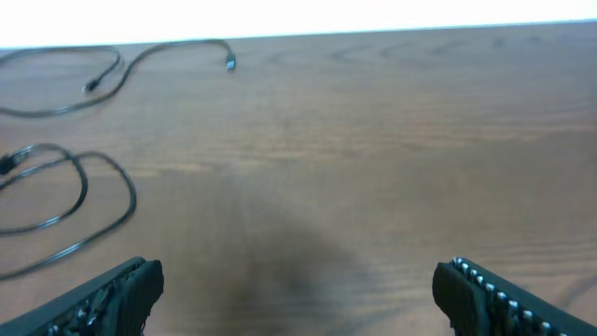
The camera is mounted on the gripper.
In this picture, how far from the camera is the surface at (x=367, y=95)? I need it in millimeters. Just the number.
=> 464
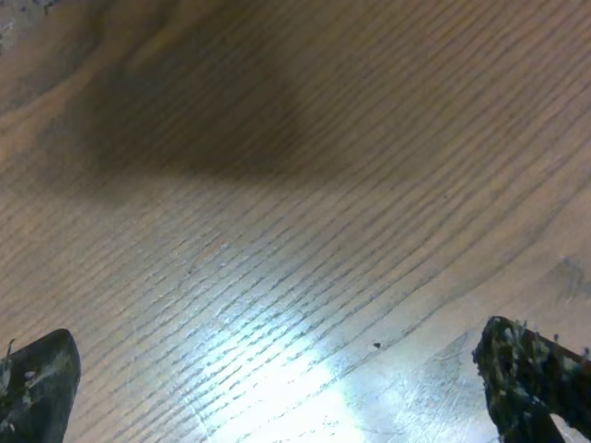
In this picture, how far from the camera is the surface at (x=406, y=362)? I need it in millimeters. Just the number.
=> 188
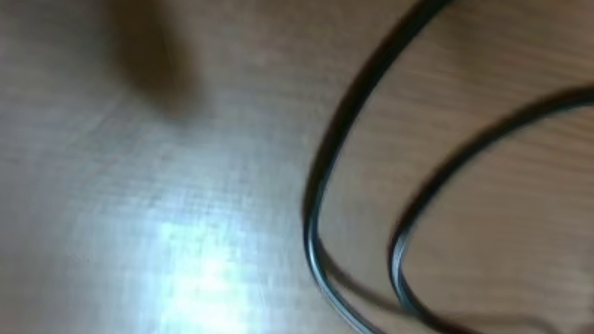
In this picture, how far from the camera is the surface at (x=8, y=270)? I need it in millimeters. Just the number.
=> 145
